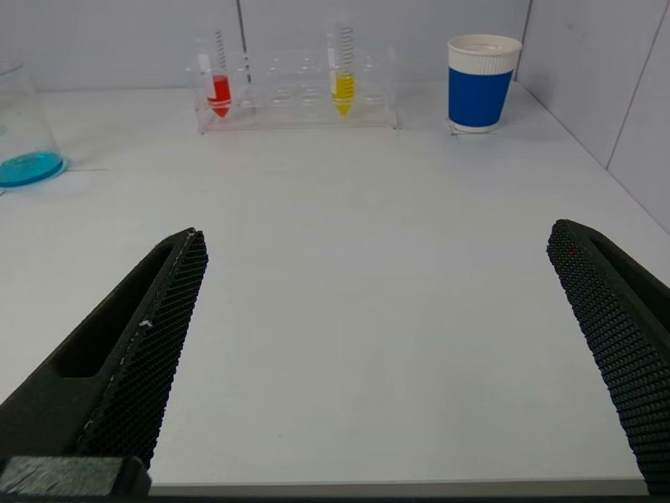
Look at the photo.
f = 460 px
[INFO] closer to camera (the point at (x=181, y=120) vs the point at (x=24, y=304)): point at (x=24, y=304)
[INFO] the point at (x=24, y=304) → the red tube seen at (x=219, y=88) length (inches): 12.6
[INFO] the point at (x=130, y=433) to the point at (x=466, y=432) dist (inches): 7.6
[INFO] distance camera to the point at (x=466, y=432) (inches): 9.1
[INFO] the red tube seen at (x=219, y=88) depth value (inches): 20.9
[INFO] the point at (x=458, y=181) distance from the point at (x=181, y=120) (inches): 14.2
